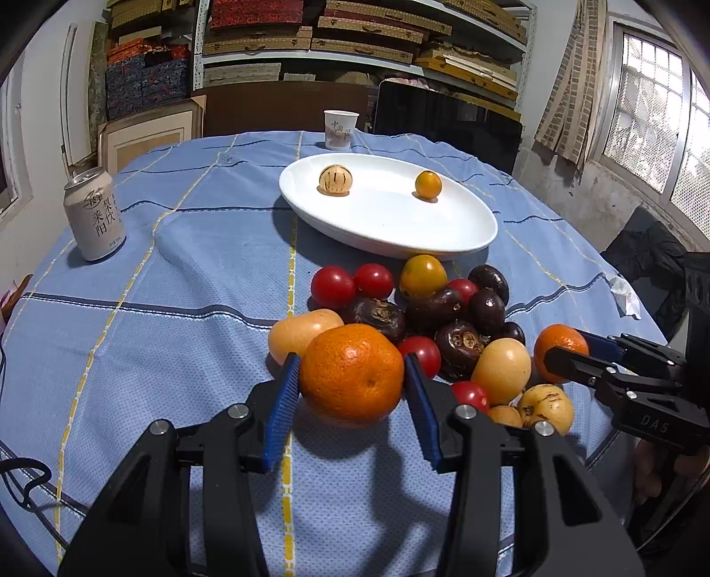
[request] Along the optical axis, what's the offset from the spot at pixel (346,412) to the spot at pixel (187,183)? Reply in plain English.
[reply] Roughly 0.238 m.
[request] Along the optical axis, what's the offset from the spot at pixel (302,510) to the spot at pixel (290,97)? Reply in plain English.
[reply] Roughly 0.970 m.
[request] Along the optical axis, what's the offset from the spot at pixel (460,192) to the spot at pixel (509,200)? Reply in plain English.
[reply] Roughly 0.094 m.
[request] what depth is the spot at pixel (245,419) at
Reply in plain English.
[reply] Estimated at 0.069 m.
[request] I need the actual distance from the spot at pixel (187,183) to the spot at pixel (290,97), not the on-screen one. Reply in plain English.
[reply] Roughly 1.080 m.
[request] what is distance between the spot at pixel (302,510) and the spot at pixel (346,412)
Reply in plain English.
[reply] 0.060 m or so.
